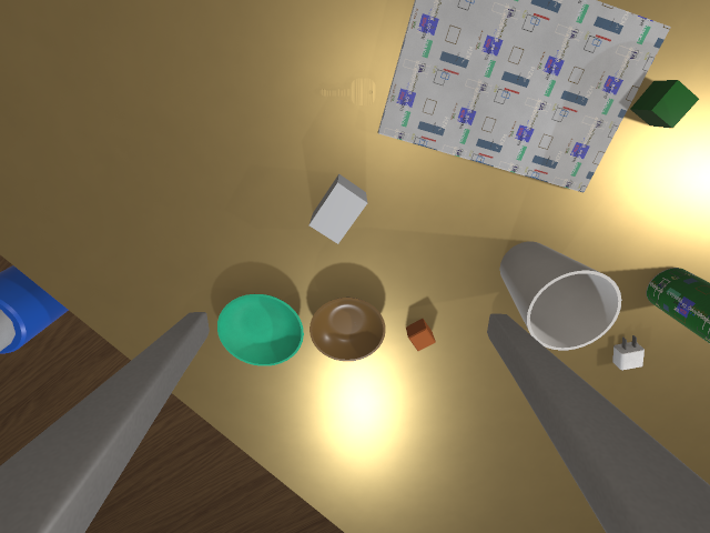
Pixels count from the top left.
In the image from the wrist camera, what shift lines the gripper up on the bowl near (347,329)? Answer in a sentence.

For the TCP to aim directly at the bowl near (347,329), the required in-plane correction is 4 mm to the left and 204 mm down.

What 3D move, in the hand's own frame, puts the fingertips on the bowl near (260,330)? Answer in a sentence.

Reaching the bowl near (260,330) means the fingers travel 117 mm to the left, 205 mm down and 325 mm forward.

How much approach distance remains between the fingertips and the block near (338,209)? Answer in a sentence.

The gripper's remaining advance to be level with the block near (338,209) is 277 mm.

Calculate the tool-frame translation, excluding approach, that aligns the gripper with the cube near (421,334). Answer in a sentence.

To face the cube near (421,334) head-on, the hand should translate 86 mm to the right and 199 mm down.

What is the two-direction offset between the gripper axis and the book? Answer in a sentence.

The planar move that aligns the end effector with the book is 163 mm to the right and 81 mm up.

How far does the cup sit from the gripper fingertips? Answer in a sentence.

Measured at the fingertips, my distance to the cup is 389 mm.

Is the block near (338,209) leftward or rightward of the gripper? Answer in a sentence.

Horizontally, the block near (338,209) is offset from the gripper to the left.

